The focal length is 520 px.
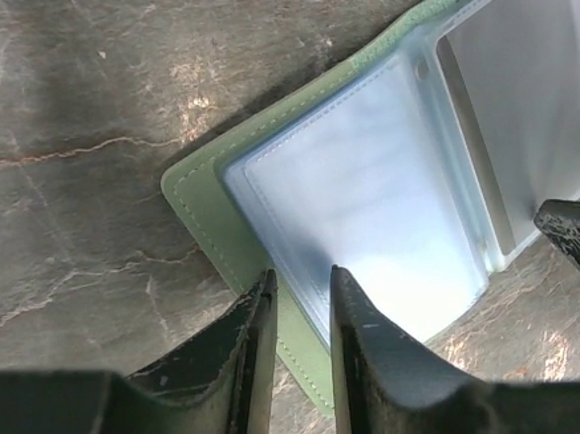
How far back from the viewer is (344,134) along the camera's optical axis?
143mm

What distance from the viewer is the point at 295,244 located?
0.483 feet

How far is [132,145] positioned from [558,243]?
143 millimetres

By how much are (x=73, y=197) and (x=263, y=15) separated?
6.4 cm

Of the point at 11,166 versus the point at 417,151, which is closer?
the point at 11,166

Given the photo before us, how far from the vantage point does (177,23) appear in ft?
0.400

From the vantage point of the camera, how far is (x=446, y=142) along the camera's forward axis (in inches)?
6.24

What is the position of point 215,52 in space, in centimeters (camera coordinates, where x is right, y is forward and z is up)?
(-1.8, 12.8, 4.0)

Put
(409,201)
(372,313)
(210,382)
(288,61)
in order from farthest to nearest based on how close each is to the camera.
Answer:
(409,201) → (288,61) → (372,313) → (210,382)

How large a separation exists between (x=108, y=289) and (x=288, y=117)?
6.5 cm

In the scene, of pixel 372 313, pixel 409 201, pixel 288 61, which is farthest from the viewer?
pixel 409 201

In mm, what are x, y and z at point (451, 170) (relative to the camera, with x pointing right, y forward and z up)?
(51, 163, 15)

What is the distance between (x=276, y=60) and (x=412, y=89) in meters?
0.040

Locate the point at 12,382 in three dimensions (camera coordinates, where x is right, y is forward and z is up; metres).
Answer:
(-0.018, 0.034, -0.011)

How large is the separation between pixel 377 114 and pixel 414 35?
2.5cm

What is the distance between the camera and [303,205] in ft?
0.473

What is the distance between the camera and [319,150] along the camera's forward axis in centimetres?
14.1

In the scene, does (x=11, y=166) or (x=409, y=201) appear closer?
(x=11, y=166)

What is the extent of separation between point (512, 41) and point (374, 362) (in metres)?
0.124

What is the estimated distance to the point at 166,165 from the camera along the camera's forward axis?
0.431ft

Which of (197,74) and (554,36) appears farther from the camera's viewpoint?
(554,36)

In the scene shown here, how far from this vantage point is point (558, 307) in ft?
0.749

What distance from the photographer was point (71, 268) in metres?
0.129
